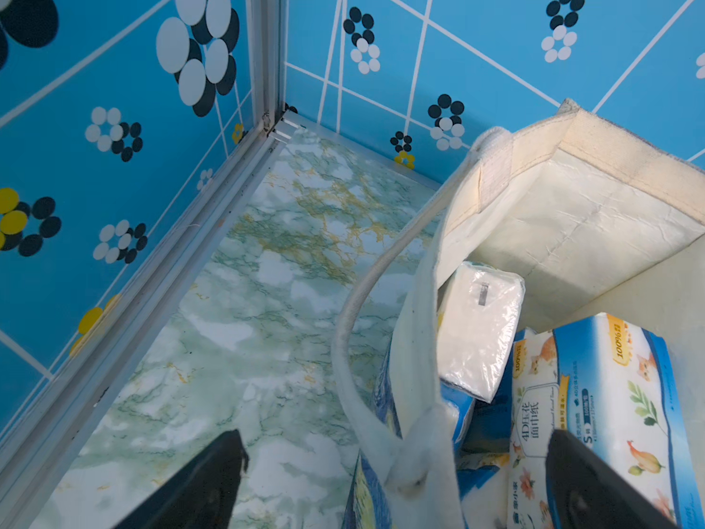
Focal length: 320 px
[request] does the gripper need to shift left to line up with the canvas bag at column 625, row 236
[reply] no
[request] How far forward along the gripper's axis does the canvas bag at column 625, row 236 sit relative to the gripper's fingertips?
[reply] About 18.4 cm, forward only.
